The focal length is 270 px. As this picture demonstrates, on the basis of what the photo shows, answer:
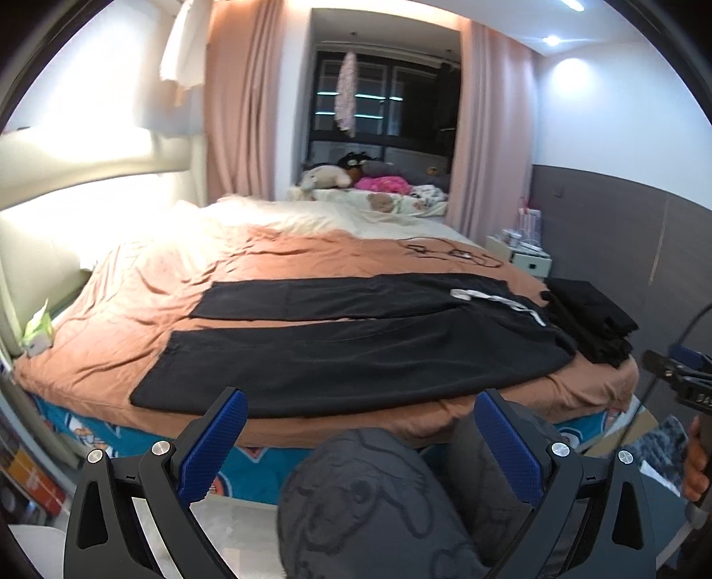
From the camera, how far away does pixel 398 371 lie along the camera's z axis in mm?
431

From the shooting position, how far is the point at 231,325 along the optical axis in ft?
1.81

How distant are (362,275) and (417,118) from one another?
2313 mm

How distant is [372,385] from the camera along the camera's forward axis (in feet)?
1.31

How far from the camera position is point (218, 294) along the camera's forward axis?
672mm

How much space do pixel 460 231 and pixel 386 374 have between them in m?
1.67

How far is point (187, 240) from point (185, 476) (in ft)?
3.31

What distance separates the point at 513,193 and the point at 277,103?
5.914ft

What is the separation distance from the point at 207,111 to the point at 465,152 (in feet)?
5.92

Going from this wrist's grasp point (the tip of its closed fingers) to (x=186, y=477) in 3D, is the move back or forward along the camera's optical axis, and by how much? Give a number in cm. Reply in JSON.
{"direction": "back", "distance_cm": 7.4}

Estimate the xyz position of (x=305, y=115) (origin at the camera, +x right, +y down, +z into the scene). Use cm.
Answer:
(-39.9, -150.0, 173.5)

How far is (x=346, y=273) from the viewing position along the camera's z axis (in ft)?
2.73

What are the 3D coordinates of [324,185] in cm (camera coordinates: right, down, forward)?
(-21.9, -84.3, 176.4)

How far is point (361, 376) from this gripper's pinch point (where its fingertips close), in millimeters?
294

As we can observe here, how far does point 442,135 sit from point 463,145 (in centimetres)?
93.6

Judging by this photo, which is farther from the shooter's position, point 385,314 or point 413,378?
point 385,314

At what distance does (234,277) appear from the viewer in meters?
0.78

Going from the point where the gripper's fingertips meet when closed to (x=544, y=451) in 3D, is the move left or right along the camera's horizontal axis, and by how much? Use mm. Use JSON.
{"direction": "right", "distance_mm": 57}

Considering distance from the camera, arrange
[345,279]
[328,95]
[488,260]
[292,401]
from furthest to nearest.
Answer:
[328,95], [488,260], [345,279], [292,401]

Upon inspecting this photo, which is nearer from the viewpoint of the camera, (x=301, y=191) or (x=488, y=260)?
(x=488, y=260)

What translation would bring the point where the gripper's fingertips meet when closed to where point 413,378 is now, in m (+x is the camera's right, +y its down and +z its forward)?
(0.089, 0.075, 0.287)

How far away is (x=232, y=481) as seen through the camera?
372mm

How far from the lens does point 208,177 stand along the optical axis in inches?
61.40

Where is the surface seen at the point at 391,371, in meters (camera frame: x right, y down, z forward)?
(0.056, 0.100, 0.430)

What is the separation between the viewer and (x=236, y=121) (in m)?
1.39

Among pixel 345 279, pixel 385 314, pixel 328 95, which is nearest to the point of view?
pixel 385 314

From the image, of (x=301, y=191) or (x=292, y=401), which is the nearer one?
(x=292, y=401)
